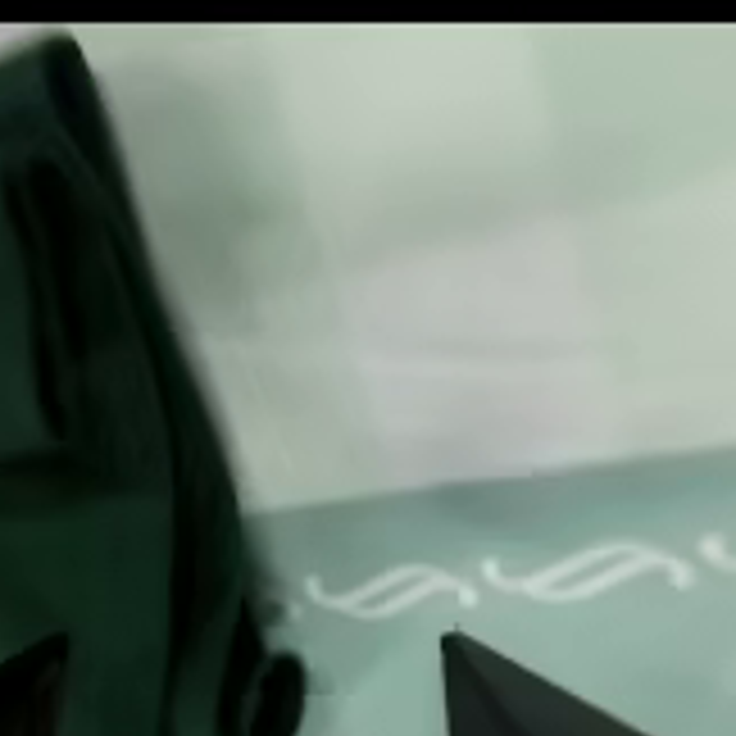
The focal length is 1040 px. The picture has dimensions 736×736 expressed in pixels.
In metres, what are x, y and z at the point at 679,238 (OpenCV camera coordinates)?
(0.044, -0.018, 0.159)

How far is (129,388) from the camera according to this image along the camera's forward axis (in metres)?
0.20

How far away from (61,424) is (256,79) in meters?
0.08

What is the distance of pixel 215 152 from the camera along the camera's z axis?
0.18 m

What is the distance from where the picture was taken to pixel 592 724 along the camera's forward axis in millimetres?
152

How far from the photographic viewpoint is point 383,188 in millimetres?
175

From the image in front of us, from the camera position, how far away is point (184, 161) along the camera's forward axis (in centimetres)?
18.5

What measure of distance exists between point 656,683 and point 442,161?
0.10 meters

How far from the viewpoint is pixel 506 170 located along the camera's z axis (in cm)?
16.7

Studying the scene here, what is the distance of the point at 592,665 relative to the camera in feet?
0.61

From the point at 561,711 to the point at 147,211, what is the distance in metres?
0.11

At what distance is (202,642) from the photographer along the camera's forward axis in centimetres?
20.9

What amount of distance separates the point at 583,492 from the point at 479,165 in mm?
56

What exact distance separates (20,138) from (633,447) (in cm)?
12.1

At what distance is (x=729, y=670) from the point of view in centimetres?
17.7

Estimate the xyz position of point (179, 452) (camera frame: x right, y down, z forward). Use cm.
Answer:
(-3.6, 1.6, 19.9)

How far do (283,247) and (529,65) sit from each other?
5.0cm

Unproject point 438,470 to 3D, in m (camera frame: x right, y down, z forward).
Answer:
(0.012, 0.018, 0.184)
